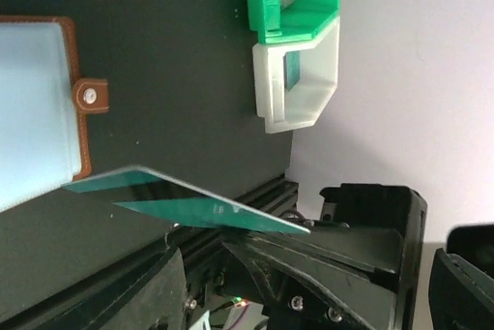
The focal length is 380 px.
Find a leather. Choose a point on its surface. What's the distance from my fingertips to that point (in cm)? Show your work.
Where the fingertips would meet: pixel (306, 271), depth ≈ 9.6 cm
Leather: pixel (98, 87), depth ≈ 24.1 cm
Forward = object depth − fingertip depth = 24.1 − 9.6 = 14.5 cm
Right of the fingertips ≈ -13.2 cm
Down from the fingertips ≈ -6.7 cm
Distance = √(forward² + right² + down²) = √(14.5² + (-13.2)² + (-6.7)²) = 20.7 cm
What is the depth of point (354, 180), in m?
0.75
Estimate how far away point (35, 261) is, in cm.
23.6
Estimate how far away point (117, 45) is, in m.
0.27
